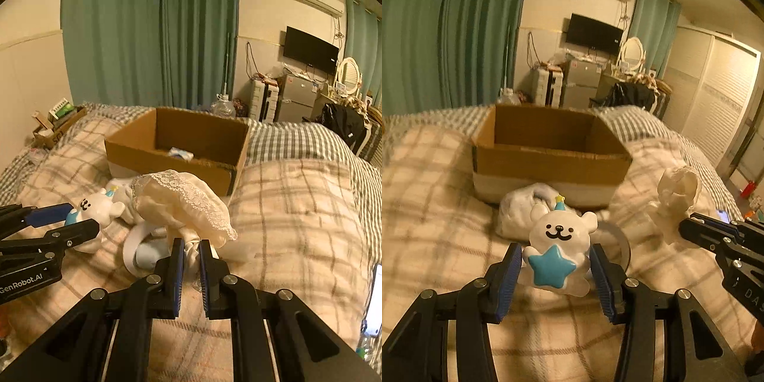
farther one between the open cardboard box at (550, 158) and the white bag at (520, 209) = The open cardboard box
point (639, 100) or point (543, 256) nearer camera = Point (543, 256)
line length the open cardboard box at (550, 158) to point (543, 256) = 13.4 centimetres
point (588, 181) vs the white bear toy at (559, 248) nearer = The white bear toy at (559, 248)
viewer distance to point (571, 308) = 16.2 centimetres
viewer distance to point (630, 296) = 7.1 centimetres
closest between point (683, 186) and point (502, 46) = Point (683, 186)
